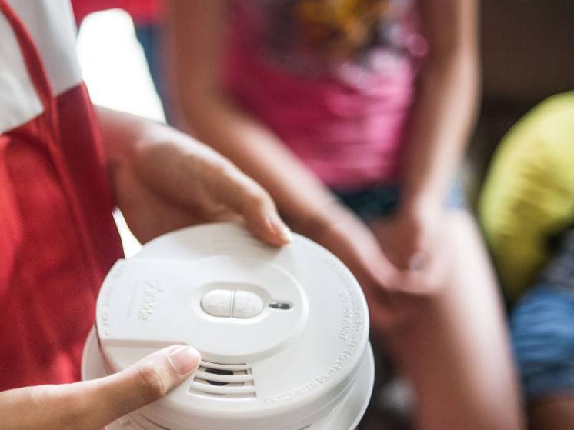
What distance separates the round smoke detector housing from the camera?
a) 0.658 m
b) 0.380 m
b) 0.380 m
